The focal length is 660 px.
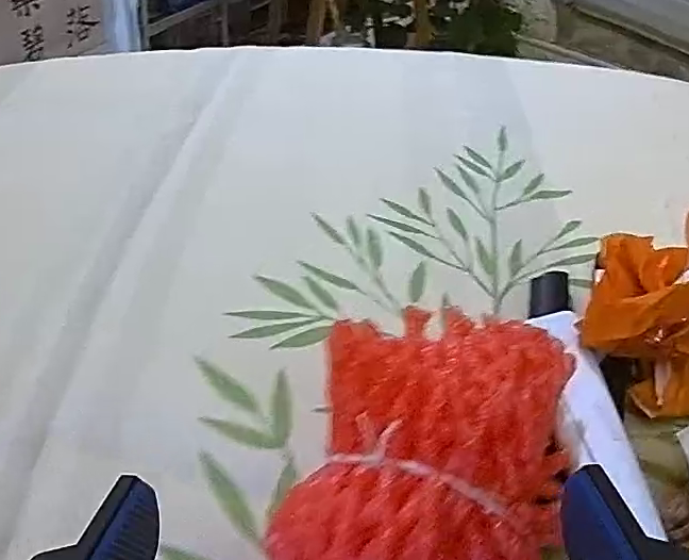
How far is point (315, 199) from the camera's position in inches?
9.87

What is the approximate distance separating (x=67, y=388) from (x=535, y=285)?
149mm

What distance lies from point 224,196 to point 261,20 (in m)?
1.436

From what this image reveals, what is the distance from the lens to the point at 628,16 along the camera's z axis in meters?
1.420

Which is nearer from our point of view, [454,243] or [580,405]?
[580,405]

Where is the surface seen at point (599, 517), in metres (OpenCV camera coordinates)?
(0.041, 0.038, 0.094)

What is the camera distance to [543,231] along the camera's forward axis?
0.240 meters

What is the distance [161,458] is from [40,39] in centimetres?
103.5

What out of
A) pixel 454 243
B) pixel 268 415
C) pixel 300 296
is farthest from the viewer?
pixel 454 243

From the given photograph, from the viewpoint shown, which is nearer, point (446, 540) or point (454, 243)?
point (446, 540)

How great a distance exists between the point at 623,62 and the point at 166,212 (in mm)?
1586

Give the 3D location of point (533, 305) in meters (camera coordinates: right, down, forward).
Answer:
(0.060, 0.008, 0.201)

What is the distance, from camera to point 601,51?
153.5 cm

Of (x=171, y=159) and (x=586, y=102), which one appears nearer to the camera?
(x=171, y=159)

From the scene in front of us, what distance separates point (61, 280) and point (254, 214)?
0.075 metres

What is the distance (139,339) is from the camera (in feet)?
0.632

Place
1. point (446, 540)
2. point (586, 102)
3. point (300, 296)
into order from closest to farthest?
point (446, 540), point (300, 296), point (586, 102)

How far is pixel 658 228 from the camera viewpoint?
0.245 metres

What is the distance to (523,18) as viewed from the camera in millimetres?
1596

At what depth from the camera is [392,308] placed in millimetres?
206

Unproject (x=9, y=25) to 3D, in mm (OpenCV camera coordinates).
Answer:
(-544, -420, 903)

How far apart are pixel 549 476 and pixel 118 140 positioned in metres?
0.243

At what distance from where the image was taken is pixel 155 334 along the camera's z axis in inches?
7.63
